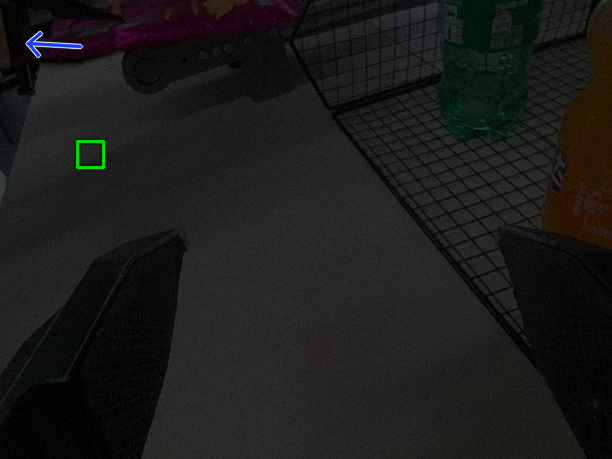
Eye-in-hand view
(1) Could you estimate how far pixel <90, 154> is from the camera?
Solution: roughly 0.394 m
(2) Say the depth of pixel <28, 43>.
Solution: roughly 0.311 m
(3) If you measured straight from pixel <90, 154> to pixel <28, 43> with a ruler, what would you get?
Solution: roughly 0.106 m
